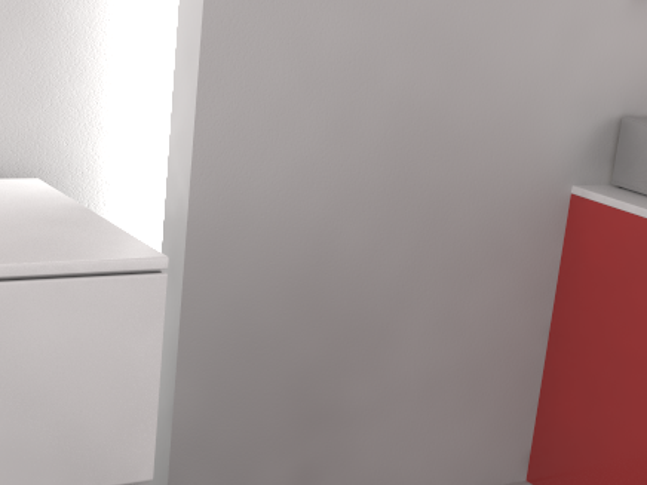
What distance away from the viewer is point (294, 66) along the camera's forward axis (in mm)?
2736

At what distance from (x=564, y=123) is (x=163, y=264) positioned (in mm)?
1354

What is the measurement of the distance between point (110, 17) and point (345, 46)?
1.59 feet

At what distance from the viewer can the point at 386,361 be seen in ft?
10.0

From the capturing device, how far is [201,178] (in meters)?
2.69

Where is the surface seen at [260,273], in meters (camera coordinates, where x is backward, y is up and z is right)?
(-2.82, -0.07, -0.13)

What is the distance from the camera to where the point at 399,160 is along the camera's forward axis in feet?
9.63

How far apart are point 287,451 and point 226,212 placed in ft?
1.96

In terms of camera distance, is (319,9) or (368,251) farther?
(368,251)

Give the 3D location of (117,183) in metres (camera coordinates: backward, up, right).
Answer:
(-2.82, 0.12, -0.44)

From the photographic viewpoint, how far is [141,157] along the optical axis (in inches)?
112

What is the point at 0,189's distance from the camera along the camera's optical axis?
252 centimetres

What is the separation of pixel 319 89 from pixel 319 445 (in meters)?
0.82

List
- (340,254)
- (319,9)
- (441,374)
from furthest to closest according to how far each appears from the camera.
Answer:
(441,374) → (340,254) → (319,9)

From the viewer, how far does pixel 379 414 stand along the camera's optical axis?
3.09 metres

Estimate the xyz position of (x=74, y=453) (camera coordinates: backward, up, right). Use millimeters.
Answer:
(-2152, -345, -406)

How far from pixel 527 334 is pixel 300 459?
0.68 metres

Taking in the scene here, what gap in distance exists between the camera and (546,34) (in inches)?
121

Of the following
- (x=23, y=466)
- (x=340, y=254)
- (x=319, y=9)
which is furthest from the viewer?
(x=340, y=254)

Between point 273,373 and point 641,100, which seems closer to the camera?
point 273,373

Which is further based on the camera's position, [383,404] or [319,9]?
[383,404]

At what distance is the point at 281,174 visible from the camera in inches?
110

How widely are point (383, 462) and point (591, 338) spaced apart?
0.59 meters
